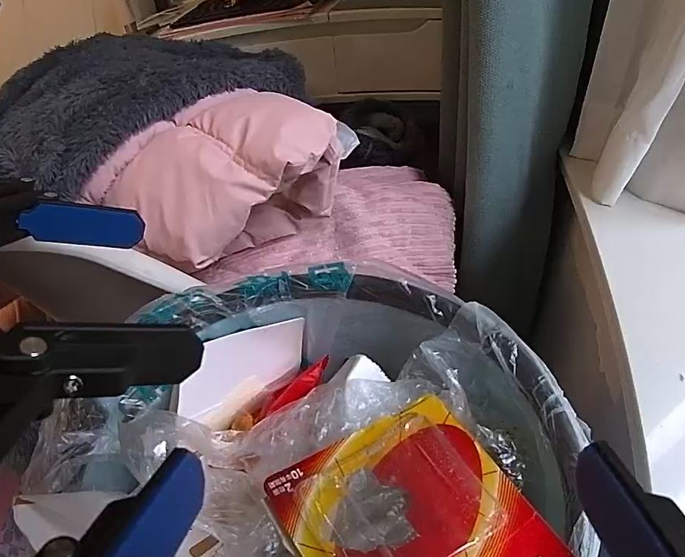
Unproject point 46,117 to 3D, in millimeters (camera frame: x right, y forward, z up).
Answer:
(-235, 294, 133)

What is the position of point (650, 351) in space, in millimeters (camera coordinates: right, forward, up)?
(238, 295, -52)

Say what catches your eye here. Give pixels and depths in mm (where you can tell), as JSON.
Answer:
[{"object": "clear plastic bubble", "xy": [404, 513]}, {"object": "pink padded jacket", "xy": [218, 168], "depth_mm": 301}]

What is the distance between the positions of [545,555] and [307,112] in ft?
1.01

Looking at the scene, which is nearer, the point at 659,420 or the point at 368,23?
the point at 659,420

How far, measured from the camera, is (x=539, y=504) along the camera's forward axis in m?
0.16

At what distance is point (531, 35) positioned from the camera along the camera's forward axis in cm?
37.7

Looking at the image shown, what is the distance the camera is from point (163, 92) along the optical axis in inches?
12.70

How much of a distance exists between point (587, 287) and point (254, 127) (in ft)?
1.40

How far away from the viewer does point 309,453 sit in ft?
0.59

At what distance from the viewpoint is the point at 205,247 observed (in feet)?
1.01

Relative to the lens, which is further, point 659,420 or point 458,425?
point 659,420

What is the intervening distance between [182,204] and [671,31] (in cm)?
44.5

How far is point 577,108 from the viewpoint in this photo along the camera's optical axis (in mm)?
485

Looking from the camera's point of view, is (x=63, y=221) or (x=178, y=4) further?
(x=178, y=4)

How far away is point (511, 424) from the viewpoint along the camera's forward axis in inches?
7.51

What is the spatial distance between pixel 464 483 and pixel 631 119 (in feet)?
1.30

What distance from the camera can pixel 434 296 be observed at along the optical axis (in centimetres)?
22.6
